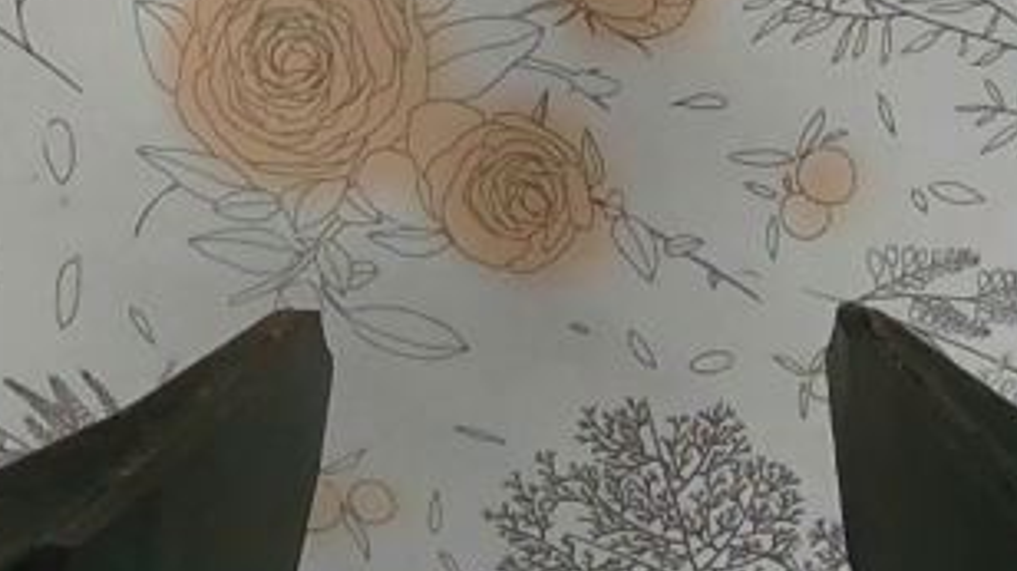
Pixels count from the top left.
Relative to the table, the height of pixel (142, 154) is 0.0 centimeters.
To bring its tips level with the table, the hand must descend 6.9 centimeters.
